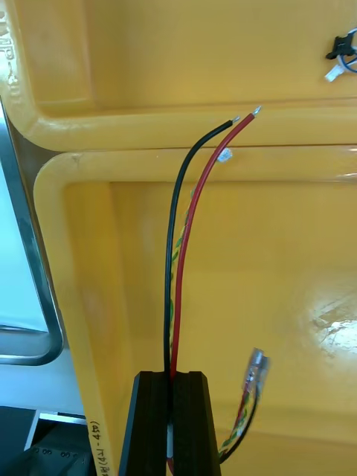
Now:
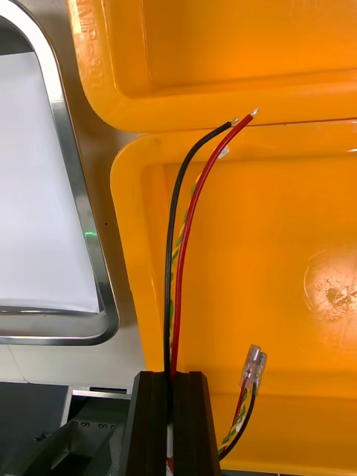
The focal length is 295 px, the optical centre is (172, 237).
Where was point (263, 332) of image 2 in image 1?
[216, 362]
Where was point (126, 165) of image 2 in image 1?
[48, 182]
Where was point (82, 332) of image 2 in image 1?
[27, 351]
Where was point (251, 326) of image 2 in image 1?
[203, 355]
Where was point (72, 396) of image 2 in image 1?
[39, 420]
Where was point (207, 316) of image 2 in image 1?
[158, 342]
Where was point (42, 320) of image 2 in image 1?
out of view
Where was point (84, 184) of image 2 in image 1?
[24, 199]
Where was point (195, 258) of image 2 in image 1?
[144, 280]
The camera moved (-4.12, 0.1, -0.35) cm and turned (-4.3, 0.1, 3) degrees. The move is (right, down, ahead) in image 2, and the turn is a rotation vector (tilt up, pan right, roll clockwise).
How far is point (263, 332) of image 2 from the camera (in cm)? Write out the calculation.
In image 1: (216, 362)
Lens distortion: small
Corrected for the turn = (216, 362) rotated by (4.3, -0.1, -3) degrees = (220, 334)
Shift in x = 220 - 263 = -43 px
Pixels from centre = 220 - 172 = 48 px
Depth = (focal length * move right - pixels from centre * move ahead) / shift = (295 * (-4.12) - 48 * (-0.35)) / (-43) = (-1215.4 - (-16.8)) / (-43) = -1198.6 / (-43) = 27.9 cm
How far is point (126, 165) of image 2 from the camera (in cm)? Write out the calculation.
In image 1: (48, 182)
Lens distortion: small
Corrected for the turn = (48, 182) rotated by (4.3, -0.1, -3) degrees = (42, 165)
Shift in x = 42 - 126 = -84 px
Pixels from centre = 42 - 172 = -130 px
Depth = (focal length * move right - pixels from centre * move ahead) / shift = (295 * (-4.12) - (-130) * (-0.35)) / (-84) = (-1215.4 - 45.5) / (-84) = -1260.9 / (-84) = 15.0 cm
